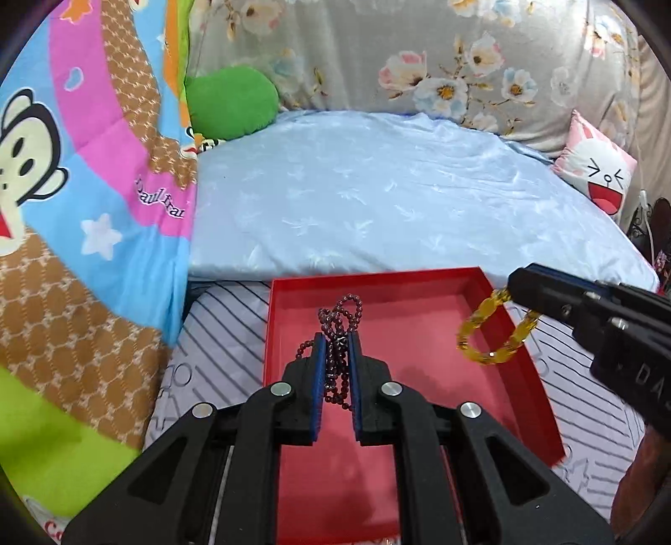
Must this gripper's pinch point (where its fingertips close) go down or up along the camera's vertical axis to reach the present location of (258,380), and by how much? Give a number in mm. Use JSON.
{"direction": "down", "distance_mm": 70}

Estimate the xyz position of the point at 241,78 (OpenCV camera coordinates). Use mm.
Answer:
(-313, -645, 637)

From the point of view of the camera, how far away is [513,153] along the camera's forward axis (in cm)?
73.2

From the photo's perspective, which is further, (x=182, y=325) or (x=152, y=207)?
(x=152, y=207)

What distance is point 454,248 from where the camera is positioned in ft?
1.052

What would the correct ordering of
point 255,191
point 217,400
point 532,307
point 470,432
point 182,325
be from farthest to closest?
point 255,191 → point 182,325 → point 217,400 → point 532,307 → point 470,432

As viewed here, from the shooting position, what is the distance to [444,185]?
0.451m

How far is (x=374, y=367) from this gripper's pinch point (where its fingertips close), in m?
0.041

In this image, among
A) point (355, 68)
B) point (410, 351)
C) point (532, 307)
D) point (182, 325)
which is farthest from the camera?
point (355, 68)

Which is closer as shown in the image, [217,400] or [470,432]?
[470,432]

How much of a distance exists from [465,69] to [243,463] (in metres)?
1.095

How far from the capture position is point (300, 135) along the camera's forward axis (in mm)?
655

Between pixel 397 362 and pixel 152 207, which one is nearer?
pixel 397 362

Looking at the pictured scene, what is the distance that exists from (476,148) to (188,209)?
82.7 cm

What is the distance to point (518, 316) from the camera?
0.276m

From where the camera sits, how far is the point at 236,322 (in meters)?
0.274

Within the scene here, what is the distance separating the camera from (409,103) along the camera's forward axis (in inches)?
31.40

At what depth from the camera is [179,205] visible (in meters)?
0.358

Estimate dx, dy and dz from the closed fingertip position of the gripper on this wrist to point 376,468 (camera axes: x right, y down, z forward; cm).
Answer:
(3.4, 12.9, 3.8)

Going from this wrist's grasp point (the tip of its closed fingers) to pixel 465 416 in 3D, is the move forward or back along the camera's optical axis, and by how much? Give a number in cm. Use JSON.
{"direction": "back", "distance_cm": 7.0}

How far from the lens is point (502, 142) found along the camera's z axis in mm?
782

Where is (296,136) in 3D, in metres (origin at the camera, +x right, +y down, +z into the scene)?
(-0.109, -0.377, 0.643)

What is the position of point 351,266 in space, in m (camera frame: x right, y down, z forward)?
(0.018, -0.007, 0.290)

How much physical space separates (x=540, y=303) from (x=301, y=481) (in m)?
0.210

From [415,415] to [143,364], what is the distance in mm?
276

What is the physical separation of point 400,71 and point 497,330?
0.899 metres

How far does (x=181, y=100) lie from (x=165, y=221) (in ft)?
1.600
